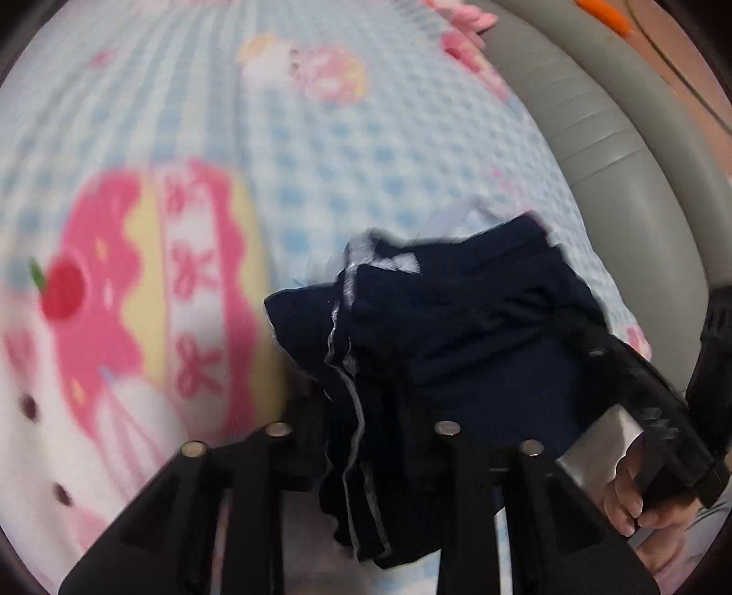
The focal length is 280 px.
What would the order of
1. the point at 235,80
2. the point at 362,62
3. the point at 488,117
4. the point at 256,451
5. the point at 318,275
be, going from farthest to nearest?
the point at 488,117 → the point at 362,62 → the point at 235,80 → the point at 318,275 → the point at 256,451

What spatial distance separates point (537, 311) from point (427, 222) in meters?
0.115

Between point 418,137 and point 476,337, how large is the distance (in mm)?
224

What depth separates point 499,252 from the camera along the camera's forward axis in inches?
5.44

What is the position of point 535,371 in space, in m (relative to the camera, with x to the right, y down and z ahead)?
(0.090, 0.034, 0.121)

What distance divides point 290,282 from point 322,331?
0.042 metres

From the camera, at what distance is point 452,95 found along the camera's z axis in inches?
11.71

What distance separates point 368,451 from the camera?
92mm

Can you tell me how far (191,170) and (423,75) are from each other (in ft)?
1.152

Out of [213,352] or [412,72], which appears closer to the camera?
[213,352]

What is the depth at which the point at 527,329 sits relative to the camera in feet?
0.412

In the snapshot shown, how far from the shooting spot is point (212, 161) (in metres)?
0.136

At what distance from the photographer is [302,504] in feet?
0.296

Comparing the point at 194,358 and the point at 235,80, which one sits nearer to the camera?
the point at 194,358

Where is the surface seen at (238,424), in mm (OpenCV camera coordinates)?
(-47, 47, 96)

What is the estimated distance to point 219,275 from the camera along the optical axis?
114 millimetres

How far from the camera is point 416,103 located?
26.3 cm

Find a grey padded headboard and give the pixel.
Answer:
[618, 149]

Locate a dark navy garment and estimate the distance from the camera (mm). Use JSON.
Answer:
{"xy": [457, 330], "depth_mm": 113}
